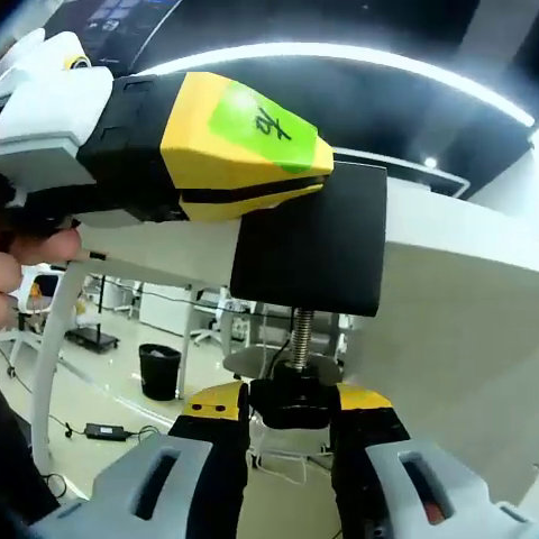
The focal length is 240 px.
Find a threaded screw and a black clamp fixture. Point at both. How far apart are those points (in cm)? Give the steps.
Threaded screw: pixel (300, 335), depth ≈ 9.5 cm
Black clamp fixture: pixel (311, 240), depth ≈ 7.6 cm
Offset across the image ≈ 3.6 cm
Depth offset = 9.5 - 7.6 = 1.9 cm
Distance = √(offset across the image² + depth offset²) = √(3.6² + 1.9²) = 4.1 cm
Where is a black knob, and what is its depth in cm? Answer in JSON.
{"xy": [292, 399], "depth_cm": 8.6}
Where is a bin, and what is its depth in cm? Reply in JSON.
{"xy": [162, 371], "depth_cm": 102.2}
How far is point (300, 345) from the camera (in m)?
0.095
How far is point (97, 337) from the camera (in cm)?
137.2
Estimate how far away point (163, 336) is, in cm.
225.4
